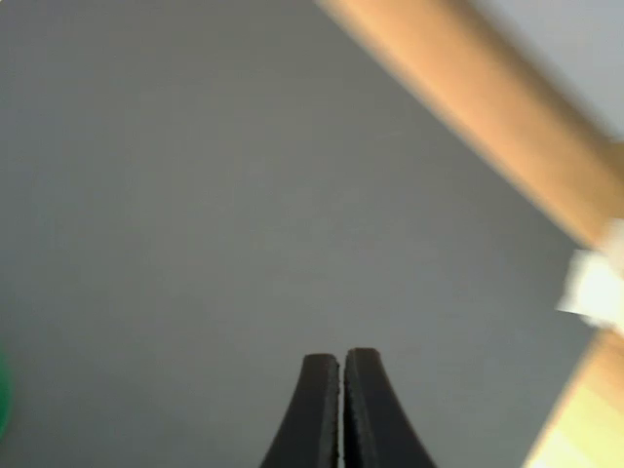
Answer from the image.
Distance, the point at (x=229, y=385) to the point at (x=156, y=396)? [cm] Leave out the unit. 3.5
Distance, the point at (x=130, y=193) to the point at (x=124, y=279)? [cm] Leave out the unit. 4.1
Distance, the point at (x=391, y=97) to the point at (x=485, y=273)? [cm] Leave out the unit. 10.9
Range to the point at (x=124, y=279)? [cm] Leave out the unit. 28.4
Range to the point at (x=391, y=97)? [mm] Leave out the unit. 313
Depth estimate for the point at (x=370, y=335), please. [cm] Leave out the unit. 31.4
